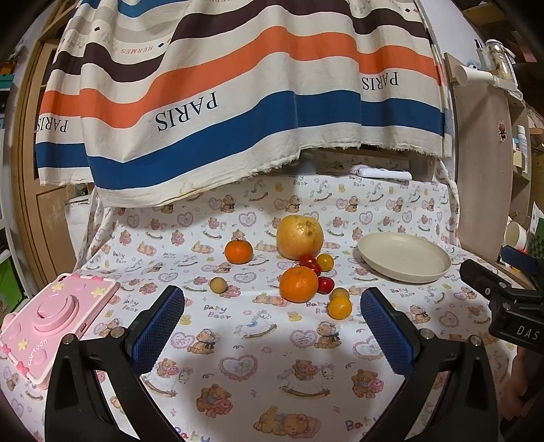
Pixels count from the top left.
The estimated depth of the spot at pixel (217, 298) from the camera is 26.7 cm.
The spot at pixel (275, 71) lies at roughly 26.4 cm from the camera.
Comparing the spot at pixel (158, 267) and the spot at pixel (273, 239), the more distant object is the spot at pixel (273, 239).
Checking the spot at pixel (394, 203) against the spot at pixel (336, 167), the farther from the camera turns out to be the spot at pixel (336, 167).
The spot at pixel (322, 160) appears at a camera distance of 51.7 cm.
